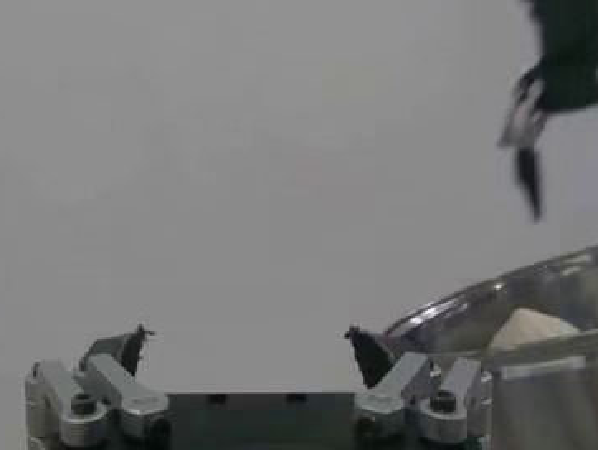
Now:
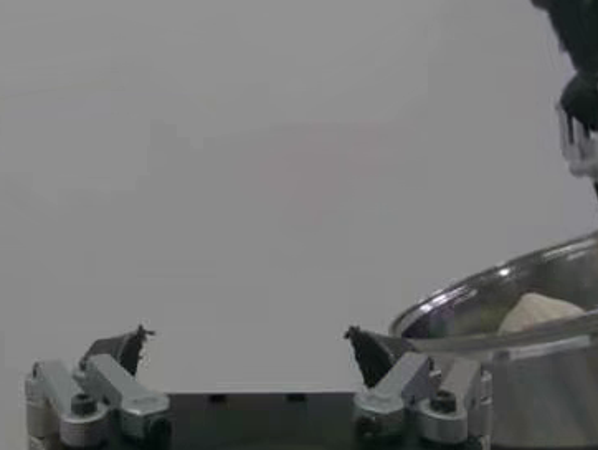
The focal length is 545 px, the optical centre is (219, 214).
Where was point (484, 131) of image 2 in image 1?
[480, 143]
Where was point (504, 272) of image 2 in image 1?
[497, 286]
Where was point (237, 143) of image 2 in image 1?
[228, 146]
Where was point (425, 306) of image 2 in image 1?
[415, 319]
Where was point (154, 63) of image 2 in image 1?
[147, 62]
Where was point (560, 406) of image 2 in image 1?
[553, 429]
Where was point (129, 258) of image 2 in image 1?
[115, 261]
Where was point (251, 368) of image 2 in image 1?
[236, 376]
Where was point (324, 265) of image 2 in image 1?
[314, 274]
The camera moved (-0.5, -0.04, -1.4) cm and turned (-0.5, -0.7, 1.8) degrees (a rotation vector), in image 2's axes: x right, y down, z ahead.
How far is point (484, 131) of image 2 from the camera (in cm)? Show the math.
Match in image 1: (480, 143)
Lens distortion: small
Corrected for the turn = (480, 143) rotated by (0.5, 0.7, -1.8) degrees = (486, 129)
Disparity in x = 486 - 484 = 2 px, too small to triangulate
Depth by eye ≈ 71.5 cm
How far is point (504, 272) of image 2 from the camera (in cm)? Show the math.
Match in image 1: (497, 286)
Lens distortion: small
Corrected for the turn = (497, 286) rotated by (0.5, 0.7, -1.8) degrees = (507, 273)
Disparity in x = 507 - 504 = 3 px, too small to triangulate
Depth by eye ≈ 51.5 cm
